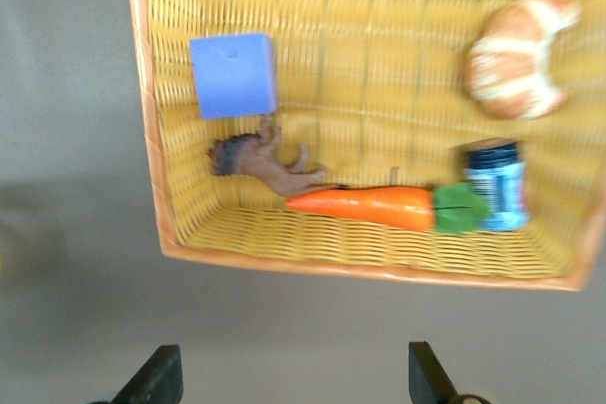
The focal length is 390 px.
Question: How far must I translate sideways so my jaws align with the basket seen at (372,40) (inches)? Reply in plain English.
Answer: With respect to the gripper tips, the lateral displacement of the basket seen at (372,40) is 2.3 inches right.

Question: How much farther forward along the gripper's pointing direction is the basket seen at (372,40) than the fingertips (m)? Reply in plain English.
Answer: Along the gripper's pointing direction, the basket seen at (372,40) lies ahead of the fingertips by 0.210 metres.

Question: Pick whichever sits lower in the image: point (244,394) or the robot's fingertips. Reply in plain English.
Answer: Point (244,394) is lower in the image.

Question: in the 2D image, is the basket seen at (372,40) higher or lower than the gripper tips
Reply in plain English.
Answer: In the 2D image, the basket seen at (372,40) appears higher than the gripper tips.

